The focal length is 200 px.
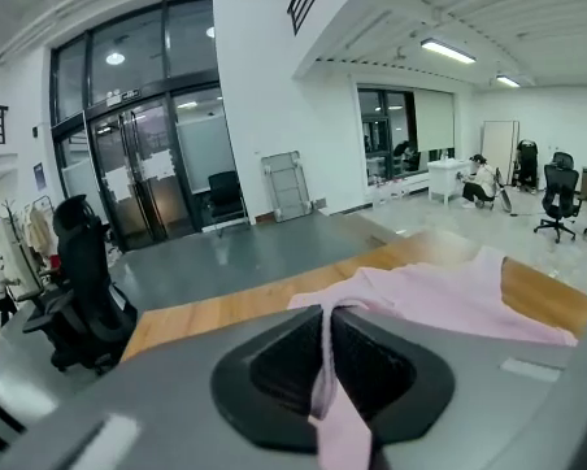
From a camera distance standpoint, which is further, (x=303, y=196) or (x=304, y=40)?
(x=303, y=196)

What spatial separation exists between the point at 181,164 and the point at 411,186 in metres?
4.68

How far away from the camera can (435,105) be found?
362.0 centimetres

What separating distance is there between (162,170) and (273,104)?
2225mm

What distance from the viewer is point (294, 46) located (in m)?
2.18

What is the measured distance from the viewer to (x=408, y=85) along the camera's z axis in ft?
10.22

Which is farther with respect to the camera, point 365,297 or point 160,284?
point 160,284

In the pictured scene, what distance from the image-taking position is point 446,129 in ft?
12.84

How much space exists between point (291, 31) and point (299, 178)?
104.45 inches

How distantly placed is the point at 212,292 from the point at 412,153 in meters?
5.00

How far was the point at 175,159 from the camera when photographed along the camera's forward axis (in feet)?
10.03

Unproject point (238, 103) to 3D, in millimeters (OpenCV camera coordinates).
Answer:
(-940, -2068, 2707)

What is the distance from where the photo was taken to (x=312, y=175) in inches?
132.98

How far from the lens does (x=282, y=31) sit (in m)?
2.32

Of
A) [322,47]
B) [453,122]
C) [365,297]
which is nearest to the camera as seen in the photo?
[365,297]

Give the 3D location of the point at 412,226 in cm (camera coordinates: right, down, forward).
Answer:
(188.1, -10.3, 277.3)

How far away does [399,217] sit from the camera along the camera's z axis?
3.15 m

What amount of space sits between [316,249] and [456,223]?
2319mm

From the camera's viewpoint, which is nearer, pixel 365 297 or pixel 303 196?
pixel 365 297

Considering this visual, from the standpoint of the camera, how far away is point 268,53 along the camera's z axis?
2.46 m

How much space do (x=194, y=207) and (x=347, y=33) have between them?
3.68m

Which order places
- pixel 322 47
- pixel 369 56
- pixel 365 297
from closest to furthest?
1. pixel 365 297
2. pixel 322 47
3. pixel 369 56

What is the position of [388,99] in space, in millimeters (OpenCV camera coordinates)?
(2108, -3074, 3475)
